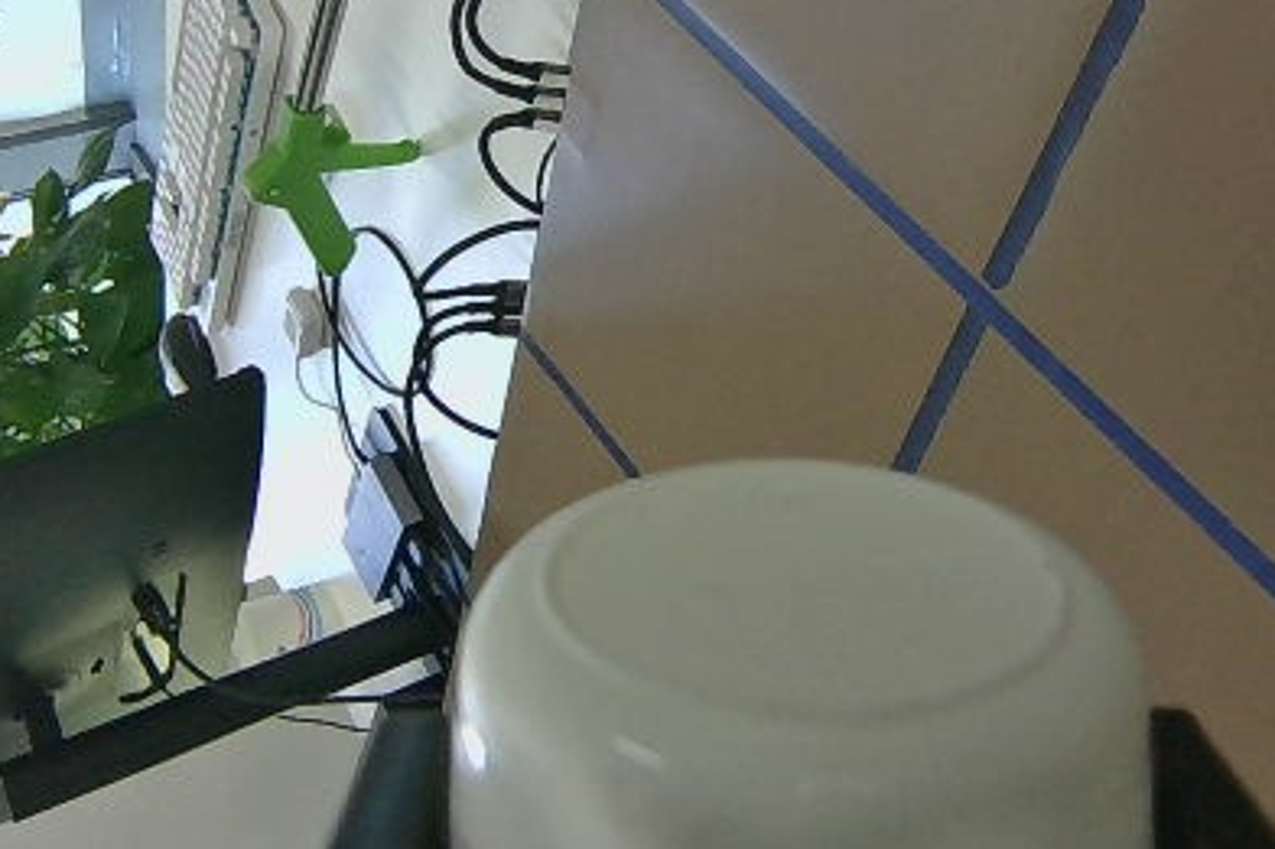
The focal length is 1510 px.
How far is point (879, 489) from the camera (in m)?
0.146
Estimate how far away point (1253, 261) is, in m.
0.420
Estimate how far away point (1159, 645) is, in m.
0.486
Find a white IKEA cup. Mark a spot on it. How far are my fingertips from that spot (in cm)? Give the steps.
Where the fingertips would meet: at (778, 782), depth ≈ 16.0 cm
White IKEA cup: at (801, 749), depth ≈ 11.1 cm
Forward = object depth - fingertip depth = 11.1 - 16.0 = -4.9 cm
Right of the fingertips ≈ -0.2 cm
Down from the fingertips ≈ -2.0 cm
Total distance = √(forward² + right² + down²) = √((-4.9)² + (-0.2)² + (-2.0)²) = 5.3 cm
